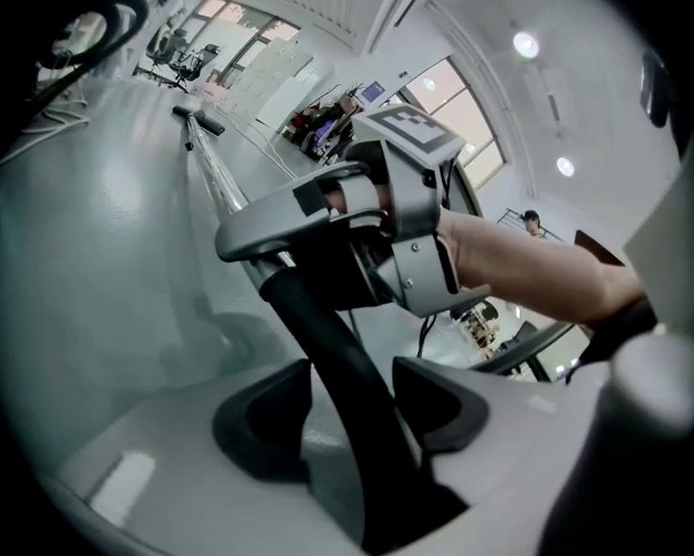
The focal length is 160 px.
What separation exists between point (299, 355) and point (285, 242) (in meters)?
0.148

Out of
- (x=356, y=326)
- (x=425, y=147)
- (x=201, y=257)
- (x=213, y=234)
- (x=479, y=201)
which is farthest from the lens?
(x=479, y=201)

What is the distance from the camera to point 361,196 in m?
0.107

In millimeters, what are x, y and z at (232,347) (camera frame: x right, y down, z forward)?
(-115, 69, 141)

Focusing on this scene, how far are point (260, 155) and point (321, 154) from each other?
2.921 meters

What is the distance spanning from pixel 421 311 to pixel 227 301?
0.198m

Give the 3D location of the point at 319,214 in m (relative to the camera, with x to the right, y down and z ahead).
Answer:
(-0.018, -0.041, 0.103)

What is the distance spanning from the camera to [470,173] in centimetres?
380.9

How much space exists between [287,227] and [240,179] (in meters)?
0.415

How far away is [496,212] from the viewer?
428.5 cm

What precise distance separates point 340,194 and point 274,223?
1.92 inches

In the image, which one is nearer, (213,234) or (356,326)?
(213,234)

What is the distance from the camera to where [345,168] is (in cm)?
10.4

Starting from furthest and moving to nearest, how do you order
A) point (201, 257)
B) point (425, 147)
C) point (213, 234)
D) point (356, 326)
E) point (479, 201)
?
point (479, 201)
point (356, 326)
point (213, 234)
point (201, 257)
point (425, 147)

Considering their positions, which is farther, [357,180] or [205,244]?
[205,244]

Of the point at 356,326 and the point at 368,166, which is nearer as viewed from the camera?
the point at 368,166

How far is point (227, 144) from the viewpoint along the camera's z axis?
0.432 metres

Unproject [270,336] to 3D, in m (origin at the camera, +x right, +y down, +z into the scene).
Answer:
(-0.091, 0.069, 0.180)

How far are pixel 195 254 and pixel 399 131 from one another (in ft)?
0.825

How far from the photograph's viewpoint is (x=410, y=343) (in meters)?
0.436

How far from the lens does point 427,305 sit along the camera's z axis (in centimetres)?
11.0

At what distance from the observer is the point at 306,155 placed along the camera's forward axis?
2.526 m

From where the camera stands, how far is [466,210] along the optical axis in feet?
3.527
